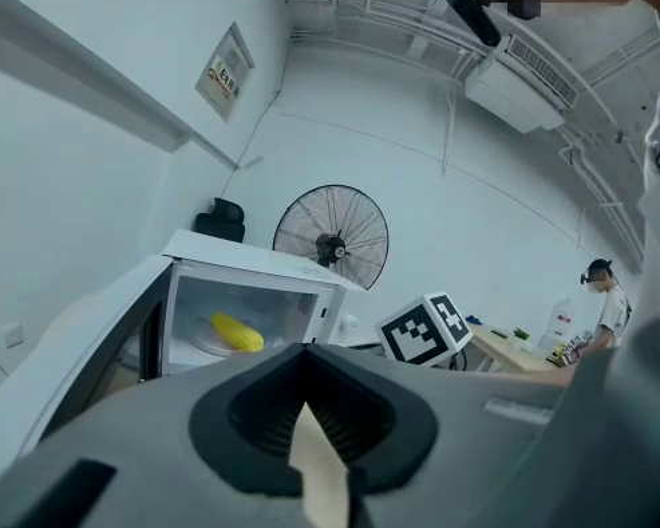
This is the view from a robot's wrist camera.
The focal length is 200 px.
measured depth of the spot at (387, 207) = 171.2 centimetres.
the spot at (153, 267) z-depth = 18.9 centimetres.
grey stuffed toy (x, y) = No grey stuffed toy visible.
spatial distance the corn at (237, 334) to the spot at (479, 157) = 248.5 centimetres.
